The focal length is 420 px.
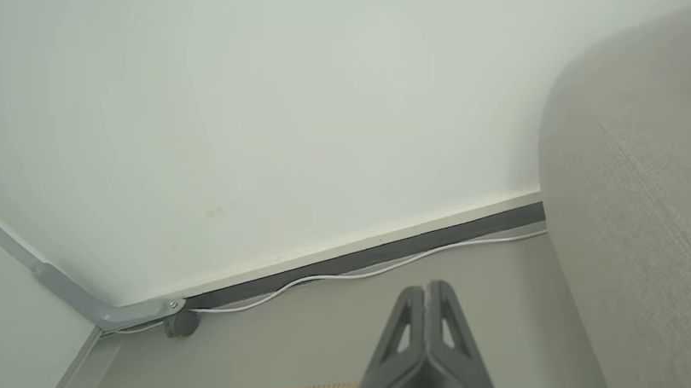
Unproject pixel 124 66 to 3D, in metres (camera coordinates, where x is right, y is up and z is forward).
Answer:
(-0.314, 0.180, 0.695)

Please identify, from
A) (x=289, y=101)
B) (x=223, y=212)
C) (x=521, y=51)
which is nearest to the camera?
(x=521, y=51)

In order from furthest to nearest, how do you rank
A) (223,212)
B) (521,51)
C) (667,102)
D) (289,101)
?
1. (223,212)
2. (289,101)
3. (521,51)
4. (667,102)

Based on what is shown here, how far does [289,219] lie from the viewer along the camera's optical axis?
0.831 meters

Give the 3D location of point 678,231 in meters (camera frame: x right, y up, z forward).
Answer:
(0.193, -0.019, 0.216)

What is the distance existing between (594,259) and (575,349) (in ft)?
0.896

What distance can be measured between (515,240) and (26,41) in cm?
81.5

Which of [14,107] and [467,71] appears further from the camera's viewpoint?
[14,107]

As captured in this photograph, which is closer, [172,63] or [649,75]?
[649,75]

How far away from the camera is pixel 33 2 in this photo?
2.156 ft

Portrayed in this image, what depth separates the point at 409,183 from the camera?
2.478 feet

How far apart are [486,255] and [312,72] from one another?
425mm

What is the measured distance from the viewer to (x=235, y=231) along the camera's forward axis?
0.863 m

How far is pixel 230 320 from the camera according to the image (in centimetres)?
92.3

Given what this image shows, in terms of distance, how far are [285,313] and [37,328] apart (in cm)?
46.7

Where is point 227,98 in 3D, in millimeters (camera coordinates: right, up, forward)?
(-176, 141, 704)

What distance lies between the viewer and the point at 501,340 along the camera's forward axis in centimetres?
58.6

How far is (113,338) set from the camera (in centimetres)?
101.2

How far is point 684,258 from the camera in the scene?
20.6 centimetres

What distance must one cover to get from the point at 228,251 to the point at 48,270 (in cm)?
34.9

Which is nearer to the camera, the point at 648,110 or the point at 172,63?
the point at 648,110

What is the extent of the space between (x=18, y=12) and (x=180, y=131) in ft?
0.799

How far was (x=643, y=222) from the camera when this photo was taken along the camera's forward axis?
0.806ft
